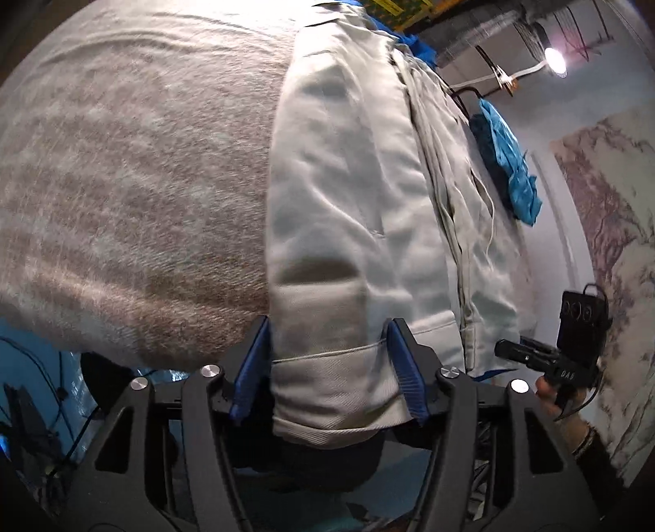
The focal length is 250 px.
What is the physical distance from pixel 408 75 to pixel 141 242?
368mm

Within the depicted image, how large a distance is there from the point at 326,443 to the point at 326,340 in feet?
0.160

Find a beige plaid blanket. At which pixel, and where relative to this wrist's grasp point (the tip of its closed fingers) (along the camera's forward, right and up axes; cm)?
[135,184], offset (-1.9, -11.2, 7.9)

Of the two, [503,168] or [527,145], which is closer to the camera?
[503,168]

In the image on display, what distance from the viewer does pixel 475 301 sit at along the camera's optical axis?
8.18 inches

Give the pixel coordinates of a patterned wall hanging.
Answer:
(605,245)

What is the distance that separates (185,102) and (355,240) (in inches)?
6.10

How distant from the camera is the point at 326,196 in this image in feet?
0.434

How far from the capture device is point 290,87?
0.153 meters

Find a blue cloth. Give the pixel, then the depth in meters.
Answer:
[511, 163], 0.442 meters

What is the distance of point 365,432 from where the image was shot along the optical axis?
94 millimetres

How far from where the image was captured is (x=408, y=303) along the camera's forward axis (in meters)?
0.151

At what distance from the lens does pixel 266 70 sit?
18.3cm

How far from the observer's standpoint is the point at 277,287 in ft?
0.382

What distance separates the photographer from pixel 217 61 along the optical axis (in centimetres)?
15.6

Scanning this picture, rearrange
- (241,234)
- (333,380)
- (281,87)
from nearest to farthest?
(333,380), (241,234), (281,87)

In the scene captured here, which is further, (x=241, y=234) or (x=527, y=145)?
(x=527, y=145)

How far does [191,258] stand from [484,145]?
678mm

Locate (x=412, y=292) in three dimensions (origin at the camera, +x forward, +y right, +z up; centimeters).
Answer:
(15.9, 5.5, -2.2)

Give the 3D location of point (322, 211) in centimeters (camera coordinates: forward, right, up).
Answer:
(12.5, -0.3, 2.4)
